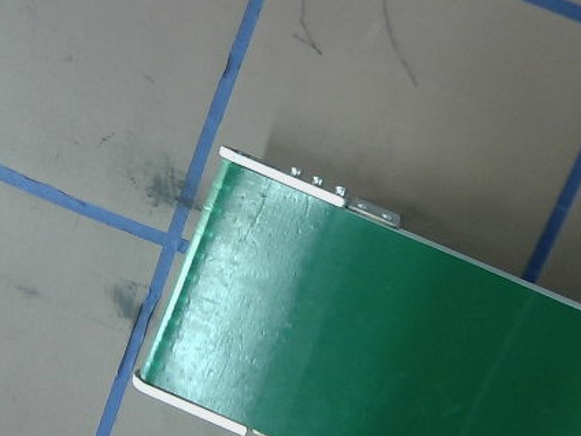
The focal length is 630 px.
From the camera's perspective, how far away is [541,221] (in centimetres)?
41.5

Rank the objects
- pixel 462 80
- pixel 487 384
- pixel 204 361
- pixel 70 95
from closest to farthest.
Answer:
pixel 487 384 < pixel 204 361 < pixel 462 80 < pixel 70 95

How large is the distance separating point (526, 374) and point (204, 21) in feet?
1.017

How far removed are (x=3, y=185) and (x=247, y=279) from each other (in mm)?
219

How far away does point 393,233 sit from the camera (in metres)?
0.361

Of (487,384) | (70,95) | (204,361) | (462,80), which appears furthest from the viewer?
(70,95)

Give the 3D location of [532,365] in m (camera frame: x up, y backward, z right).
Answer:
(-0.085, -0.353, 0.139)

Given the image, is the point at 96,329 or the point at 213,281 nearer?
the point at 213,281

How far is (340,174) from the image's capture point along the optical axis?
1.432 ft

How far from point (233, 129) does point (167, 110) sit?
0.049m

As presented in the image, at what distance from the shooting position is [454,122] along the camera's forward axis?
42.0 centimetres

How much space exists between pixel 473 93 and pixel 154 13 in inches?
8.83

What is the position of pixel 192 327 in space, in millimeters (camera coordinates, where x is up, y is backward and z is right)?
(-66, -387, -59)

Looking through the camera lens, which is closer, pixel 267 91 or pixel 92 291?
pixel 267 91

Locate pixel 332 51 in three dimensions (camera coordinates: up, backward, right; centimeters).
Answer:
(11.2, -43.0, 2.8)

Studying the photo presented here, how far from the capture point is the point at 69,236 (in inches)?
18.70

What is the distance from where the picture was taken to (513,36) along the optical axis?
40.9 cm

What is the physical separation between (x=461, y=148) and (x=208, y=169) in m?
0.174

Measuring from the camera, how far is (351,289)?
0.368m

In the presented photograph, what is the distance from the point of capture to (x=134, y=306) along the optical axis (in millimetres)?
471

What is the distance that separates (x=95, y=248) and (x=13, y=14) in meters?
0.175

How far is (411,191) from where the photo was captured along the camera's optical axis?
429mm

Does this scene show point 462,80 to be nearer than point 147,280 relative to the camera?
Yes
